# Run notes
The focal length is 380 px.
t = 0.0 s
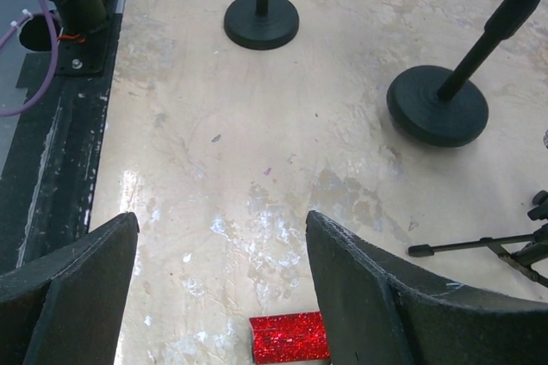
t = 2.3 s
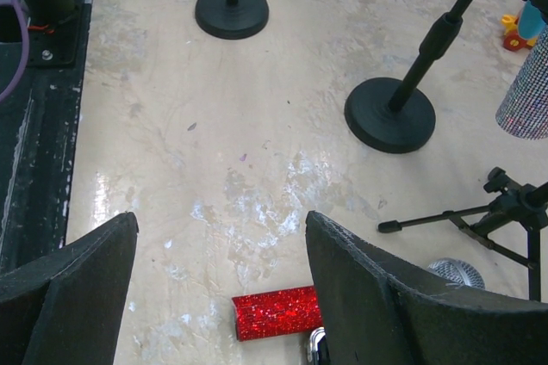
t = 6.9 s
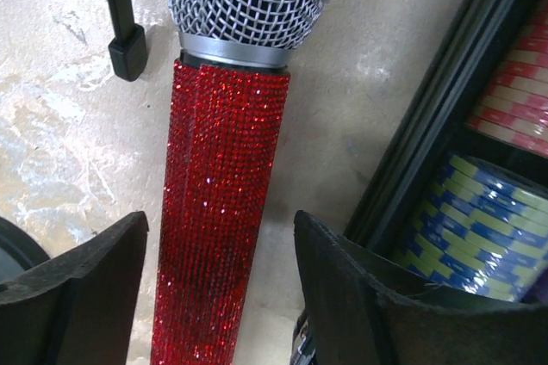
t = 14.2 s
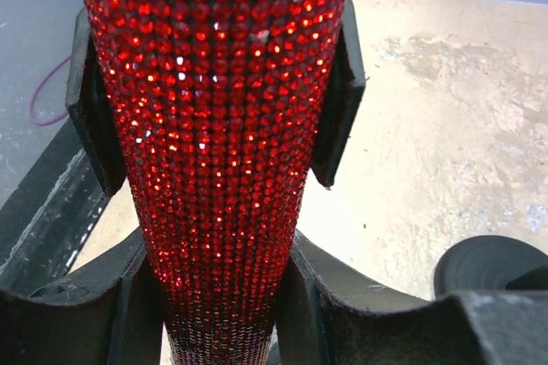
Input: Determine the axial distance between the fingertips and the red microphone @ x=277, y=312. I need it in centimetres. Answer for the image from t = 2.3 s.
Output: 5.5
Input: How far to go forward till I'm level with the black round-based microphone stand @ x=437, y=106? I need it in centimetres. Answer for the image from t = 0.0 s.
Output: 26.4
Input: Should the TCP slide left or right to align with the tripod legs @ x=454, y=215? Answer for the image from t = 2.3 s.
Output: right
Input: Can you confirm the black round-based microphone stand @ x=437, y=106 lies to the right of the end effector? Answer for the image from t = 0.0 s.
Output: yes
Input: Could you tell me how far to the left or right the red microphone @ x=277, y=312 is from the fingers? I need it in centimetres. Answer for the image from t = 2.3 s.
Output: 4.9 to the right
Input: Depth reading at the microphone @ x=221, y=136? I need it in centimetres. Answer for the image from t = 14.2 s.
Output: 6.0
